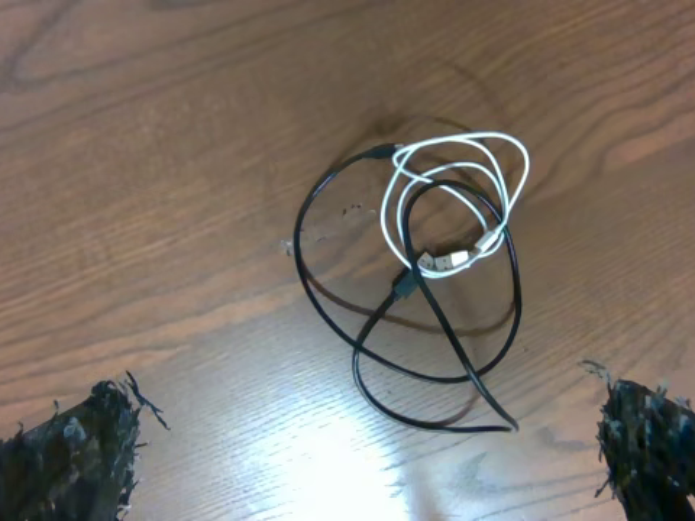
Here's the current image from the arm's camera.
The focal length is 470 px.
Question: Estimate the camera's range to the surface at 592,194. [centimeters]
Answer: I'd say 37.8 centimeters.

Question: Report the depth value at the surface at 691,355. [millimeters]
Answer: It's about 391 millimeters away.

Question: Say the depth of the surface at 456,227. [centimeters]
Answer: Roughly 37.8 centimeters from the viewpoint.

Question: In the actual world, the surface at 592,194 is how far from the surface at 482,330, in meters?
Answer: Around 0.143 meters.

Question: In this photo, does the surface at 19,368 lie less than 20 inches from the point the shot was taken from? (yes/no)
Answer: Yes

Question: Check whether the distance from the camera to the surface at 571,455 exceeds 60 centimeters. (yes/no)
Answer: No

